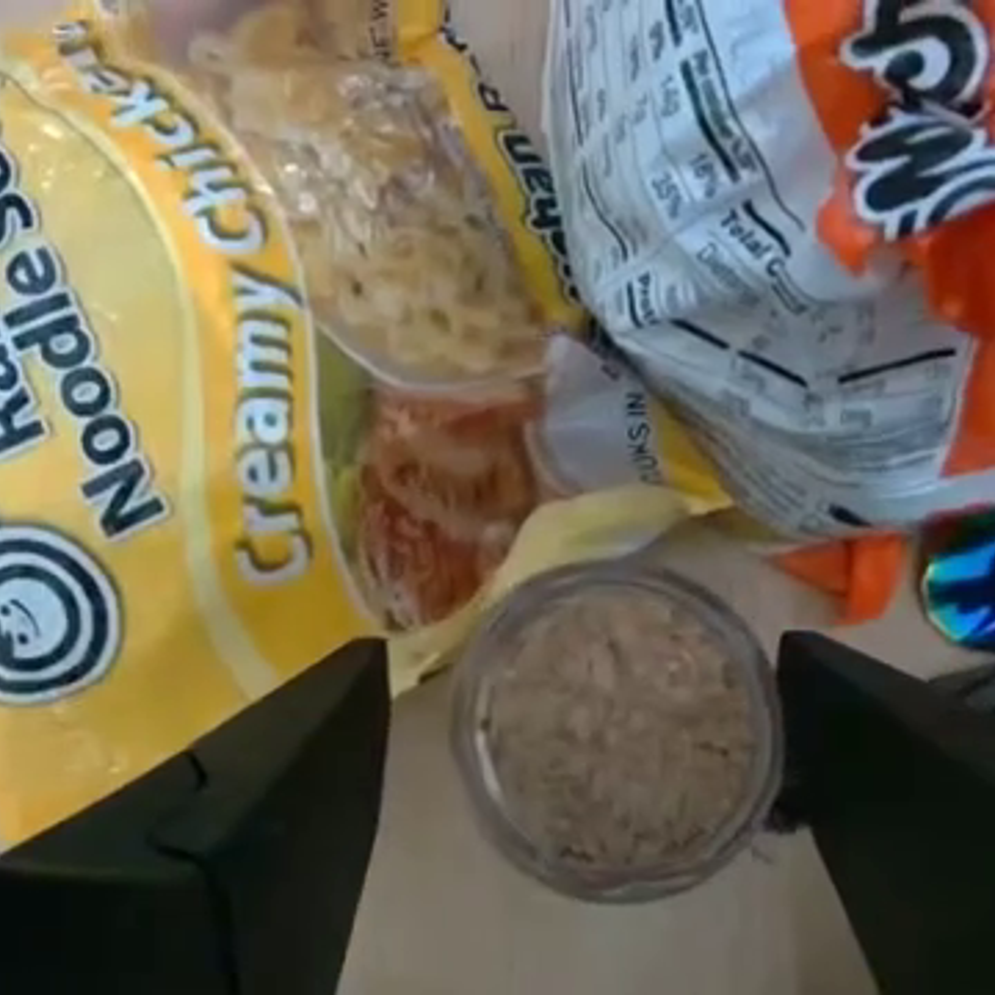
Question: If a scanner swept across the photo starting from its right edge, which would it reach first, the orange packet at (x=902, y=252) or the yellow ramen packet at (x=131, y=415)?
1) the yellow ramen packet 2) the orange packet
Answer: 2) the orange packet

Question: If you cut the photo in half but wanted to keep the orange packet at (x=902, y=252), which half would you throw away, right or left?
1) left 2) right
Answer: 1) left

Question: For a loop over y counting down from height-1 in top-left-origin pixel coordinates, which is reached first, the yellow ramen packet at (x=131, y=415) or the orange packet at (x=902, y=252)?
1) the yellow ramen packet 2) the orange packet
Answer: 1) the yellow ramen packet

